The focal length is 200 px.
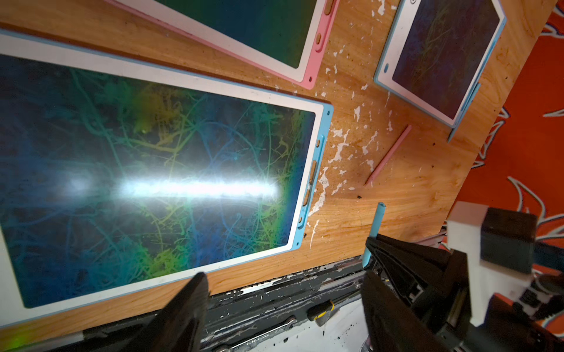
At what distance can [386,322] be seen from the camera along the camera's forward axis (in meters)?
0.07

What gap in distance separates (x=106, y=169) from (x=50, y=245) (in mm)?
65

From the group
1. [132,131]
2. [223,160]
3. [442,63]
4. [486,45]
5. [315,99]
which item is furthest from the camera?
[486,45]

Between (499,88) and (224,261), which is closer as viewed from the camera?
(224,261)

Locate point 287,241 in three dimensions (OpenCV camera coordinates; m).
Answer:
(0.005, 0.090, 0.269)

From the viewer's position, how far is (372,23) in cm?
21.7

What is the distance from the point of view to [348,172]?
0.29 m

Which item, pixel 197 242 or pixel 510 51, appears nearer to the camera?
pixel 197 242

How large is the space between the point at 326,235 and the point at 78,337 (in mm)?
292

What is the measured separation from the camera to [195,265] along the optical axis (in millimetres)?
210

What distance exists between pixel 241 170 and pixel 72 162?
0.12 m

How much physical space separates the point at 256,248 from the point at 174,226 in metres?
0.10

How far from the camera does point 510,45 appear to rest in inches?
16.08

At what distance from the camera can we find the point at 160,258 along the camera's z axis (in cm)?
18.8

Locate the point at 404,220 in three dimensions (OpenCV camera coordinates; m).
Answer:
(0.275, 0.107, 0.450)

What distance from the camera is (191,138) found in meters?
0.17

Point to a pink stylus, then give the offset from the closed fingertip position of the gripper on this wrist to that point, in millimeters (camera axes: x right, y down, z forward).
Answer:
(388, 155), offset (167, -74, 223)

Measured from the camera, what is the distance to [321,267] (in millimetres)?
346
